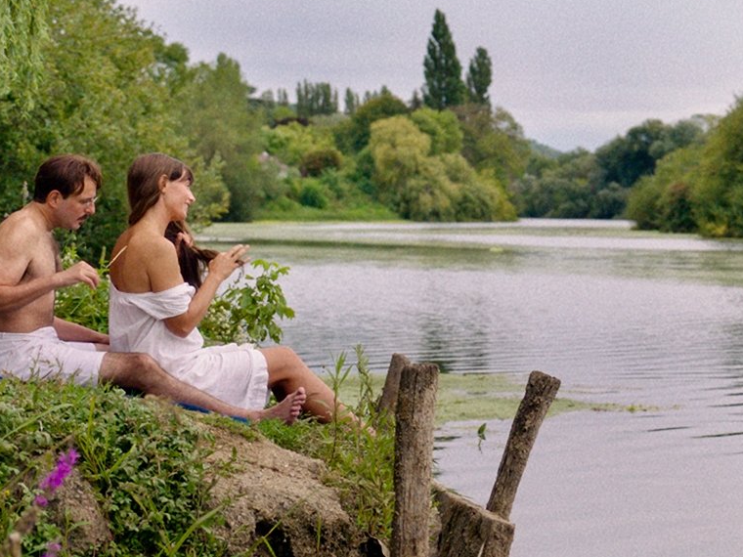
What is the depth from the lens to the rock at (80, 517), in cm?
445.3
